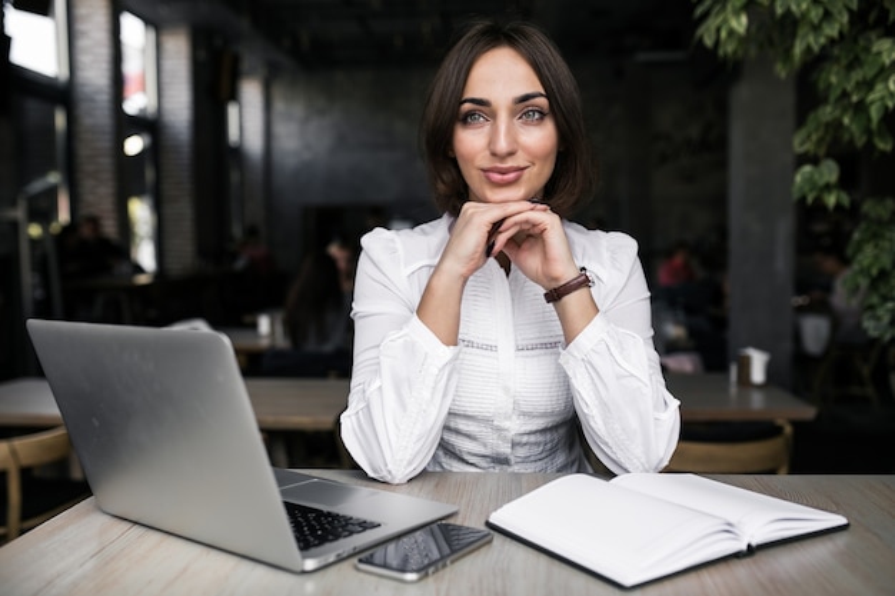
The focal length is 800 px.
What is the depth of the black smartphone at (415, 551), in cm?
88.2
